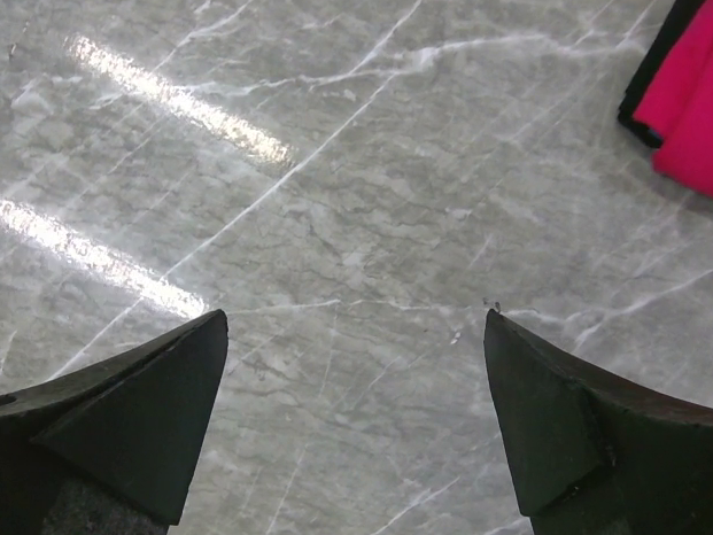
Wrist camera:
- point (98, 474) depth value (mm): 82
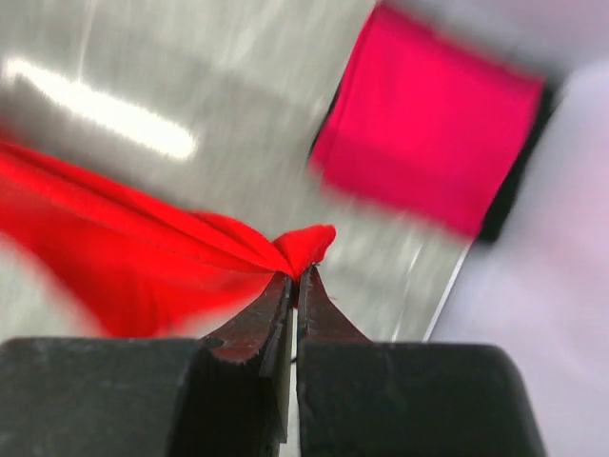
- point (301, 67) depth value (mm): 464
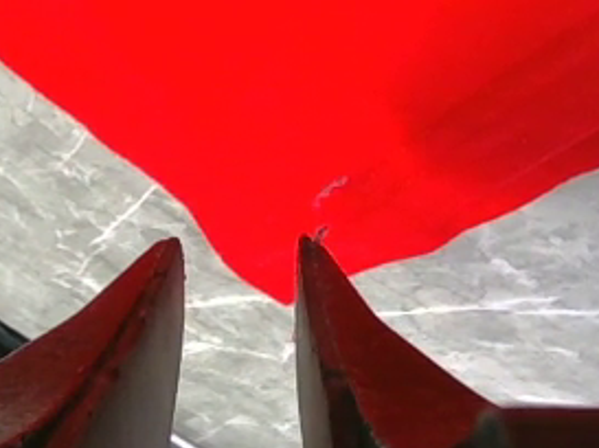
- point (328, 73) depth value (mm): 178
